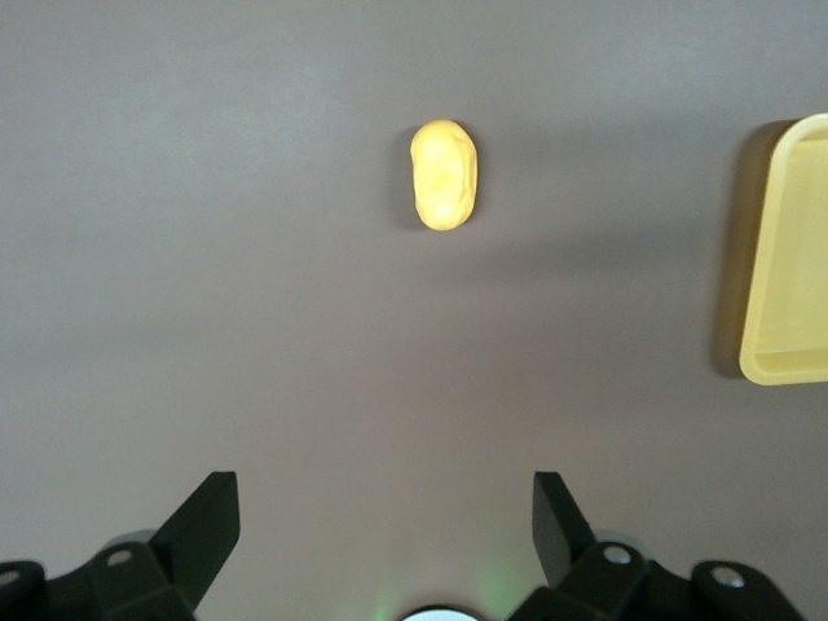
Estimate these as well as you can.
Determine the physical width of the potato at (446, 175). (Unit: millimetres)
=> roughly 55 millimetres
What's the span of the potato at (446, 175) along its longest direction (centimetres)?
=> That's around 8.9 centimetres.
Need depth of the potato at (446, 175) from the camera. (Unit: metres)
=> 0.415 metres from the camera.
